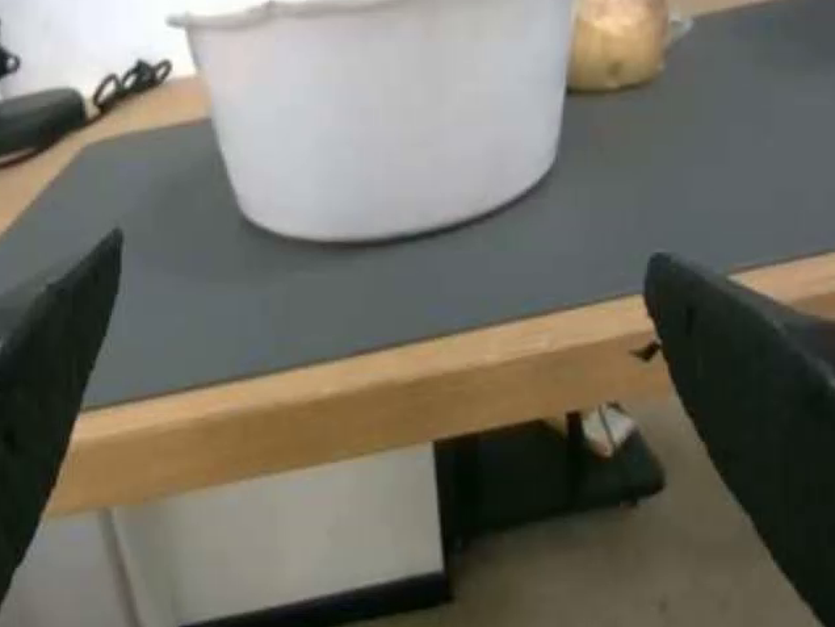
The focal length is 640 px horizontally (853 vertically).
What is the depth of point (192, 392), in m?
0.26
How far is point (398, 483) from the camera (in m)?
1.08
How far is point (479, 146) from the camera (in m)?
0.31
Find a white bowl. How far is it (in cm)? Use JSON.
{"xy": [386, 83], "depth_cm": 28.1}
